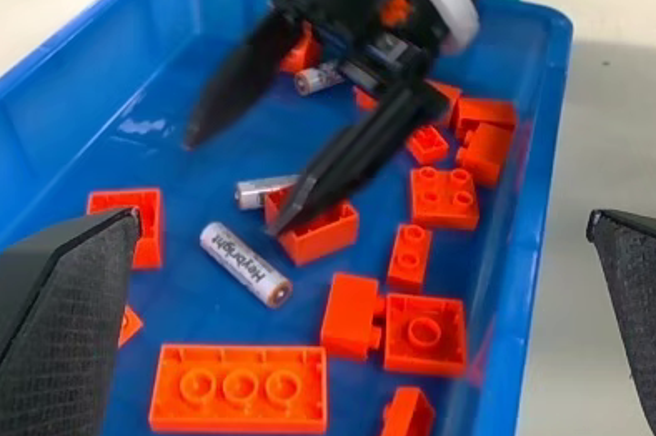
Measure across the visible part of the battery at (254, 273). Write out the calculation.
Real size ≈ 4.7 cm
Opposite edges: (203, 228), (285, 300)
Size in the image = √((285 − 203)² + (300 − 228)²) = 109 px
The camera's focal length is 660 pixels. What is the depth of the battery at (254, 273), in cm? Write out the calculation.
Depth = focal length × real size ÷ size in the image = 660 × 4.7 ÷ 109 = 28.5 cm
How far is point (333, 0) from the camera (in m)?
0.254
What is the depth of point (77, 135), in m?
0.319
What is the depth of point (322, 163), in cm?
25.9
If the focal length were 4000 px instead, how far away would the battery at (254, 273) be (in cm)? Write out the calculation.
Depth = focal length × real size ÷ size in the image = 4000 × 4.7 ÷ 109 = 172.5 cm
